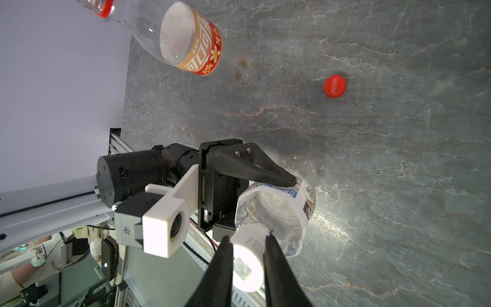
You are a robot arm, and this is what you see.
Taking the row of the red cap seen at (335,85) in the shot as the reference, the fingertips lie below it.
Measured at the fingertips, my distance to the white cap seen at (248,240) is 0.4 centimeters.
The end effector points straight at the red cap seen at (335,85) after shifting 12.5 centimeters right and 5.3 centimeters up.
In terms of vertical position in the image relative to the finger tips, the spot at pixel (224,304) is further down.
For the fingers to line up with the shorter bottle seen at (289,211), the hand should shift 3.3 centimeters right.
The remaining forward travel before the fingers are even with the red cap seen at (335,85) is 20.0 centimeters.
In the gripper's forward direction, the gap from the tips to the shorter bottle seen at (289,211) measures 4.1 centimeters.
